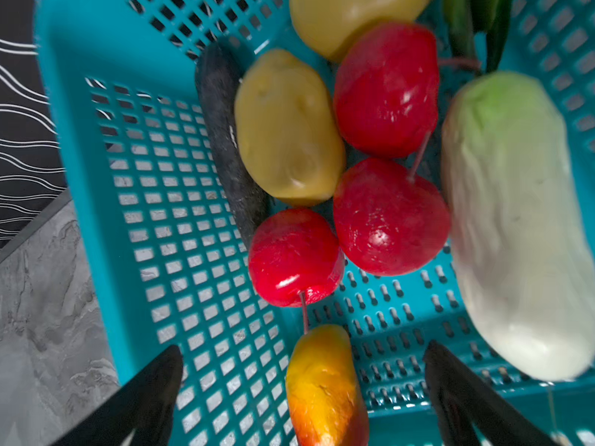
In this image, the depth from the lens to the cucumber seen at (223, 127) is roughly 178 millimeters.
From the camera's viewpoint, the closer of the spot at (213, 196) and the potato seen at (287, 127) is the potato seen at (287, 127).
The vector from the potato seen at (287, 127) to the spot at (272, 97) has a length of 19 millimeters.
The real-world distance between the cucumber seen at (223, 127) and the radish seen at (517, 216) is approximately 175 millimeters.
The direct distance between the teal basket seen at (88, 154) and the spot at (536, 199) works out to 218 millimeters.
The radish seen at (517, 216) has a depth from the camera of 100 millimeters.
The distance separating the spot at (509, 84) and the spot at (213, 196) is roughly 184 millimeters.
